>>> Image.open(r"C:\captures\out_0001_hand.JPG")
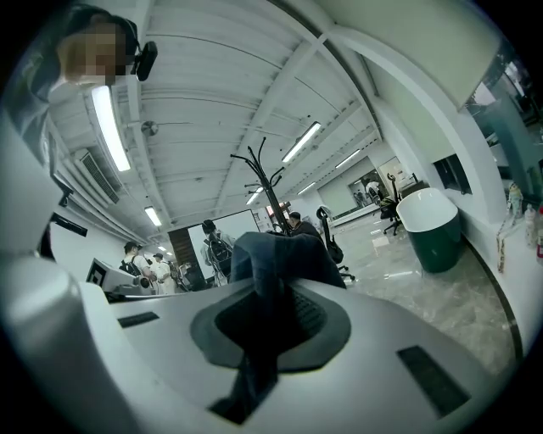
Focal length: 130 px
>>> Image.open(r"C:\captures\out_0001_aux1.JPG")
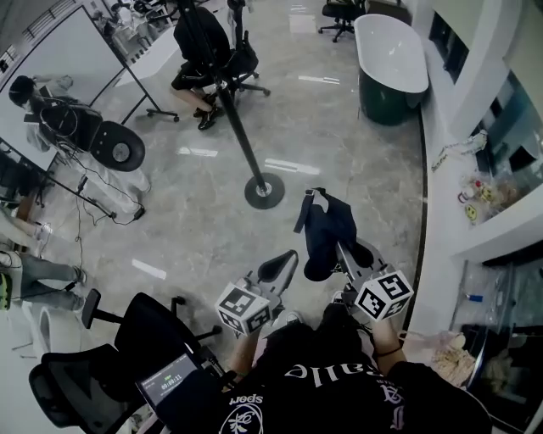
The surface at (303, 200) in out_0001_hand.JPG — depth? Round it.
540 cm

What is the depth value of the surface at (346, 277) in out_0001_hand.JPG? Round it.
174 cm

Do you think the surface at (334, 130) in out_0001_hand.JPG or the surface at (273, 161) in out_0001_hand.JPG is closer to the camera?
the surface at (334, 130) in out_0001_hand.JPG

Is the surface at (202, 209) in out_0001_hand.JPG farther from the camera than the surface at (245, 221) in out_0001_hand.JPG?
yep

